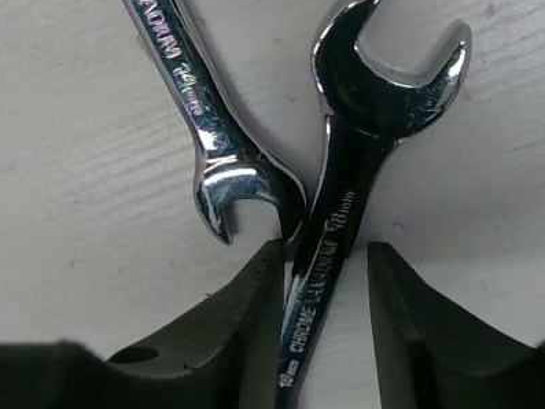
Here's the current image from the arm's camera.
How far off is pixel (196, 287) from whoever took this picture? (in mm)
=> 160 mm
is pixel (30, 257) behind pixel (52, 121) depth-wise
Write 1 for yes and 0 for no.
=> 1
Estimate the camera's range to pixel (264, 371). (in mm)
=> 98 mm
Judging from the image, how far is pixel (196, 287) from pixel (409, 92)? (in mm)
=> 83 mm
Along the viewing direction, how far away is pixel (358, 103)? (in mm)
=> 121 mm
